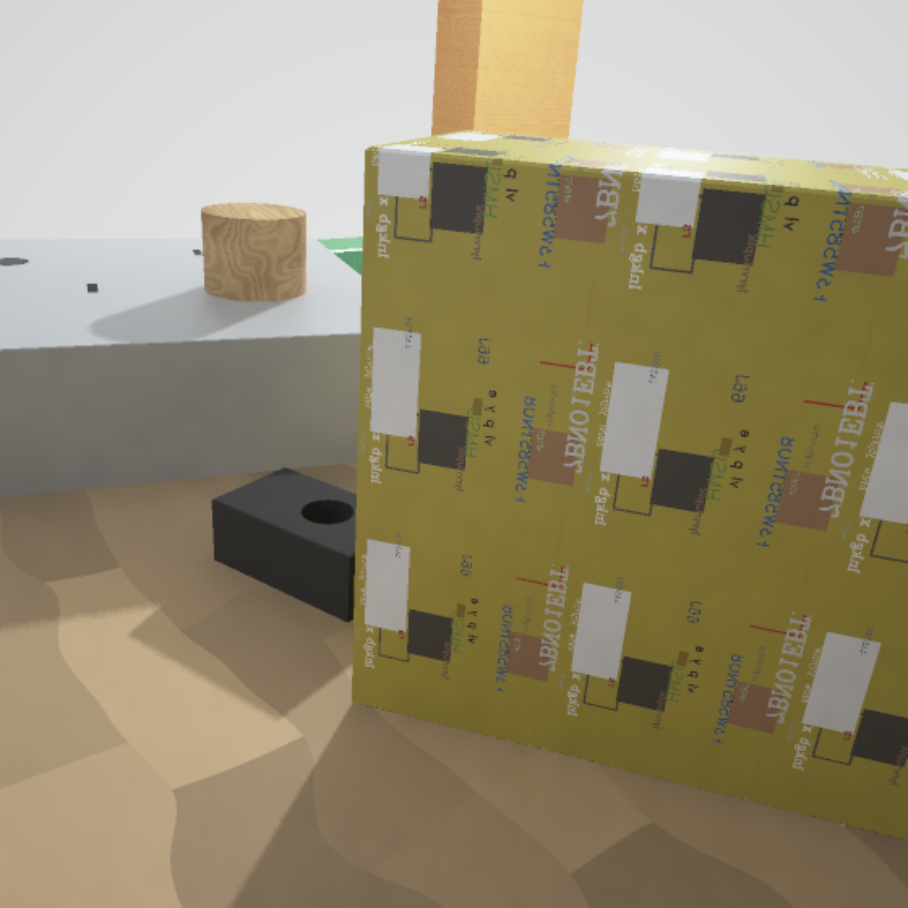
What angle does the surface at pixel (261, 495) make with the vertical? 90°
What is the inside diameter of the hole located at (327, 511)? 1.9 centimeters
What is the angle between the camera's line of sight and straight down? 67°
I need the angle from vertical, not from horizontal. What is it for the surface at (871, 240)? 0°
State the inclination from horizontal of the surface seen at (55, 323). 0°
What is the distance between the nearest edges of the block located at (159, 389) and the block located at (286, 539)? 5.0 centimeters
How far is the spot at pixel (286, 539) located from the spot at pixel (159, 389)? 10.7 centimeters
